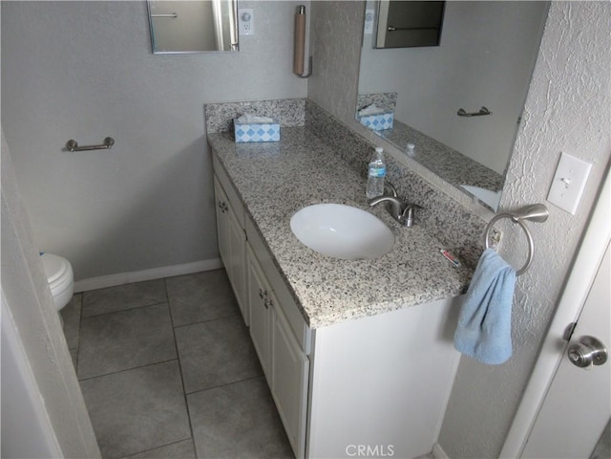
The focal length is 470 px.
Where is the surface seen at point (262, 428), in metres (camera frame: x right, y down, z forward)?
(-0.17, 0.77, 1.82)

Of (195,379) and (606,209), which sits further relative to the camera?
(195,379)

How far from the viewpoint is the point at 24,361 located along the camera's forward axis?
705 mm

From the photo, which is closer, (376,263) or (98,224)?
(376,263)

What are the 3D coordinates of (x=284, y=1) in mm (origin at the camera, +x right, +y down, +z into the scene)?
(-98, -1039, 2141)

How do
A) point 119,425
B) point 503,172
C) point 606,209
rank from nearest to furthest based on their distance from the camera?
point 606,209
point 503,172
point 119,425

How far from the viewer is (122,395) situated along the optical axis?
1.96 m

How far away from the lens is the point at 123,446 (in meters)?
1.75

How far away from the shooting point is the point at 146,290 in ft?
8.40

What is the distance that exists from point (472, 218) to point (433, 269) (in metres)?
0.18

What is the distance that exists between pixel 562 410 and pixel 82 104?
2.11 meters

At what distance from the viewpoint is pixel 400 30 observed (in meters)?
1.71

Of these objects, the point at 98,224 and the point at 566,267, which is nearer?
the point at 566,267

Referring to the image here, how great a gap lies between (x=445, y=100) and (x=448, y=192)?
1.11 ft

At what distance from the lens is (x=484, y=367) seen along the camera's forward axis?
1378mm

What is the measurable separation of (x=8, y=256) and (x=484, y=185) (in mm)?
1135

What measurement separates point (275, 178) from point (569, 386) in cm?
121

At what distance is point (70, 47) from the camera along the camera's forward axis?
1953 mm

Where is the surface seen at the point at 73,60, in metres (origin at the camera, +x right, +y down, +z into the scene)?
(-0.98, -0.71, 1.98)

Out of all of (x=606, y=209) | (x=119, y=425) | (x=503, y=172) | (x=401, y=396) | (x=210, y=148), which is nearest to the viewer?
(x=606, y=209)

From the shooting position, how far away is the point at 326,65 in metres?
2.12

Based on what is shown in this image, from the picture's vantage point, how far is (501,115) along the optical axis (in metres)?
1.24

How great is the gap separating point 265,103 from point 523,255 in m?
1.55
